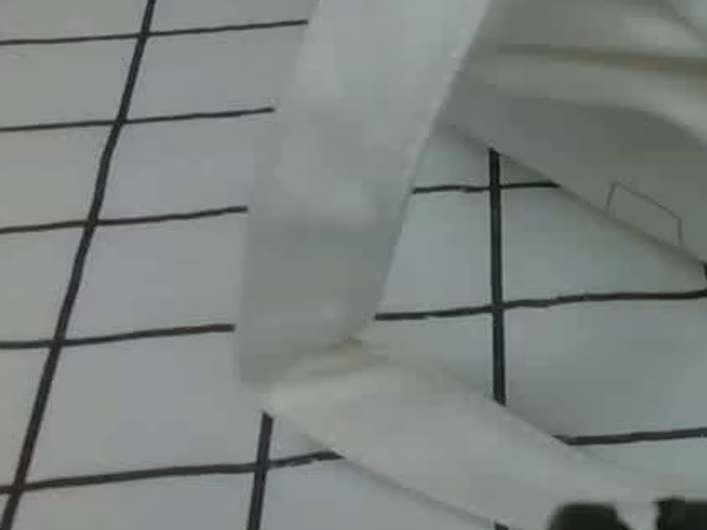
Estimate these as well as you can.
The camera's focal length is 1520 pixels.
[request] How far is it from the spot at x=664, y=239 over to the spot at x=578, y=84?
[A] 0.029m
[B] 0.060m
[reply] [B] 0.060m
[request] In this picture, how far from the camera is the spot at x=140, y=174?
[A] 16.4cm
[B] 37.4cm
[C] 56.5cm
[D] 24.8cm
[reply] [B] 37.4cm
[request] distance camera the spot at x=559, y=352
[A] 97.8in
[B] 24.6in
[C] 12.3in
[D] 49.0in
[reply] [C] 12.3in
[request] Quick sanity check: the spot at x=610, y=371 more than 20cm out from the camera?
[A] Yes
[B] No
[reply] [A] Yes
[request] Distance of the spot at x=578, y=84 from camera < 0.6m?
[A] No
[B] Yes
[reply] [B] Yes
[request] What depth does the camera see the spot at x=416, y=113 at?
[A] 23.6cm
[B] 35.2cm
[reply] [A] 23.6cm
